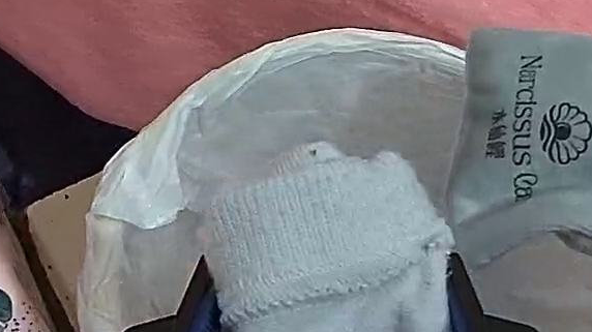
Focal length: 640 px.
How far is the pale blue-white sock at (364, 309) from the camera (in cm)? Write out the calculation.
True size ≈ 3.6 cm
Edge pixels: (221, 317), (447, 306)
Apparent size = √((447 - 221)² + (317 - 306)²) = 226 px
Distance = focal length · true size / apparent size = 640 · 3.6 / 226 = 10.2 cm
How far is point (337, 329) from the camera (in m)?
0.092
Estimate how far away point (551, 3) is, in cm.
32.7
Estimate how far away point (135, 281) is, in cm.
22.5
